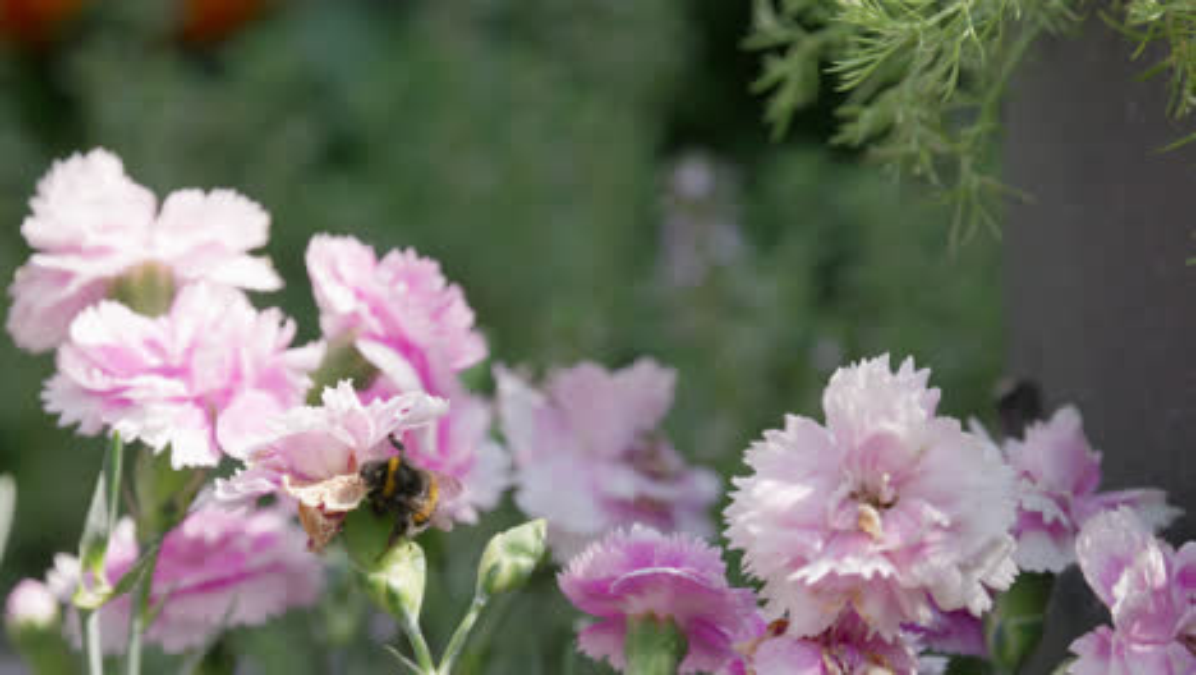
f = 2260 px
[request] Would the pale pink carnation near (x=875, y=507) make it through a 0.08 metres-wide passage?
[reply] Yes.
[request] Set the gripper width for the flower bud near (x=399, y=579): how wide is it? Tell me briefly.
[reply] Close to 0.009 metres.
